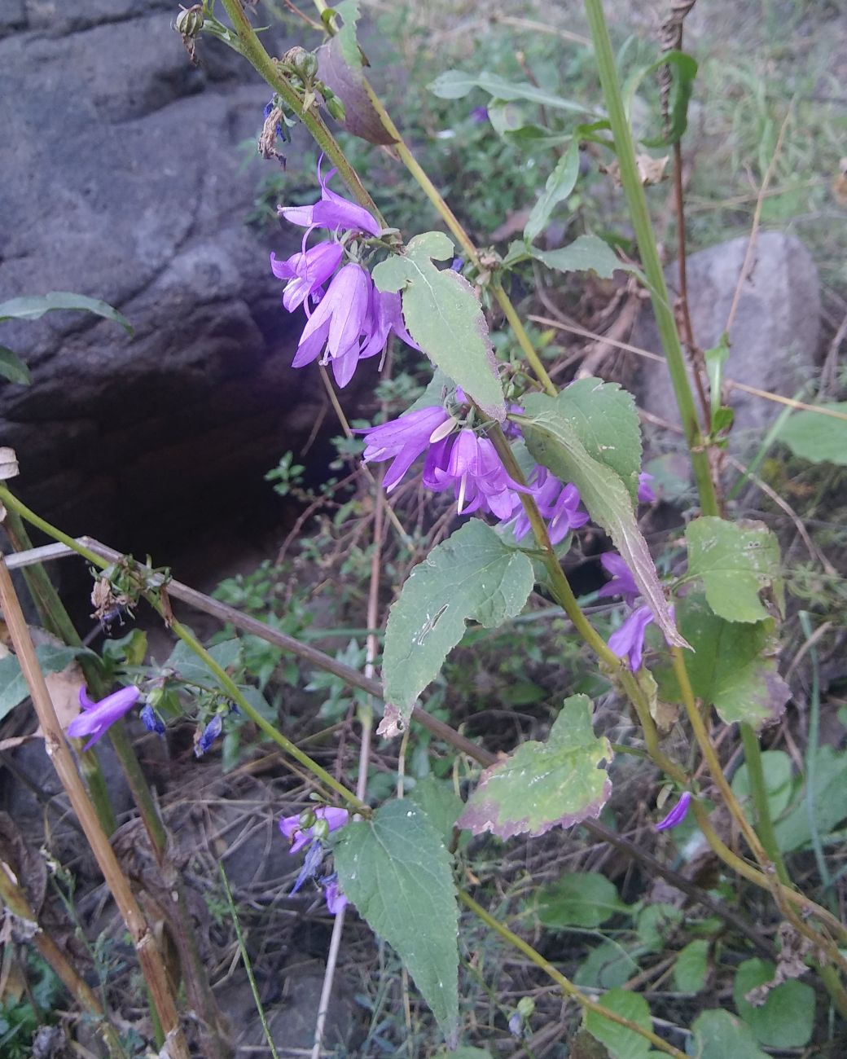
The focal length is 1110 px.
<question>How far would I have to move to get from the serrated green leaf at (x=595, y=496) to the purple bellflower at (x=331, y=211) in a straight line?
1) 0.102 meters
2) 0.219 meters
3) 1.020 meters
4) 0.473 meters</question>
<answer>1</answer>
<question>Distance of the flower cluster at (x=335, y=292) from the lens?
1) 0.304 meters
2) 0.489 meters</question>
<answer>1</answer>
<question>Tell me the distance from the camera to pixel (x=737, y=652).
1) 0.399 meters
2) 0.850 meters
3) 0.582 meters
4) 0.273 meters</question>
<answer>1</answer>
<question>Give me the depth of the bell-shaped flower at (x=339, y=324).
1) 0.518 meters
2) 0.879 meters
3) 0.305 meters</question>
<answer>3</answer>
<question>From where this photo was taken, how far away is the serrated green leaf at (x=595, y=496)?
1) 0.142 meters
2) 0.290 meters</question>
<answer>2</answer>
<question>What's the distance to the purple bellflower at (x=331, y=211) from the camera position?
1) 2.765 meters
2) 0.291 meters
3) 1.306 meters
4) 0.617 meters</question>
<answer>2</answer>
<question>Depth reading at pixel (x=521, y=806)?
1) 0.339 meters
2) 0.952 meters
3) 0.568 meters</question>
<answer>1</answer>
